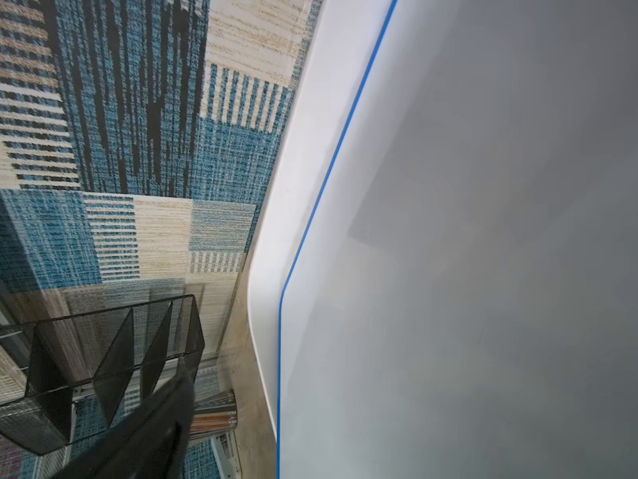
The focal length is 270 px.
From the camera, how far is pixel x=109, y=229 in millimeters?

459

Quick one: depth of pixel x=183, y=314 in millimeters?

650

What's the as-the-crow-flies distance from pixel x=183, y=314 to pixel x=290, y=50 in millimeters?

572

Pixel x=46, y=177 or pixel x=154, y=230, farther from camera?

pixel x=154, y=230

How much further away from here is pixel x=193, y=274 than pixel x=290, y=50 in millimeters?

255

